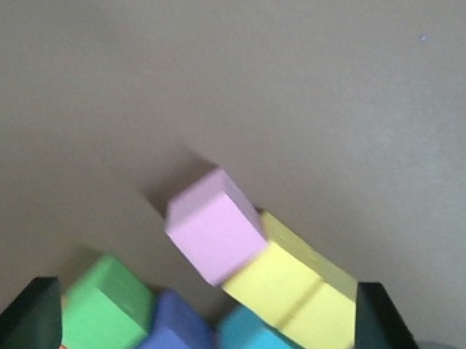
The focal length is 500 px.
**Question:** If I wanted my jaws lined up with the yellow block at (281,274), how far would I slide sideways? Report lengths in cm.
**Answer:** Right 4.4 cm

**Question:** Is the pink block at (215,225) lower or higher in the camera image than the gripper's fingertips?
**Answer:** Higher

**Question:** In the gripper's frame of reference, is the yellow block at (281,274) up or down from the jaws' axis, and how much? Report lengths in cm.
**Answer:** Down 9.1 cm

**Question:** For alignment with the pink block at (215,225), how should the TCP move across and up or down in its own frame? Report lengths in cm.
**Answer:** Left 1.0 cm, then down 4.5 cm

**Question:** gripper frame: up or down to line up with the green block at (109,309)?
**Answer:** Down

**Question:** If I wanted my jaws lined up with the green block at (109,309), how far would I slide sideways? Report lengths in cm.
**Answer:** Left 10.0 cm

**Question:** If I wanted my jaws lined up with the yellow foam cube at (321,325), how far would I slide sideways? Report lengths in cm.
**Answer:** Right 7.9 cm

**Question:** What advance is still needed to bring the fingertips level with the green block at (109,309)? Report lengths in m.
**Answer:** About 0.244 m

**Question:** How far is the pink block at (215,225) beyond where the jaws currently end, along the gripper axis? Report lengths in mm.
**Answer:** About 235 mm

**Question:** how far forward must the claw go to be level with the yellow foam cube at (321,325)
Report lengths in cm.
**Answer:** About 25.1 cm

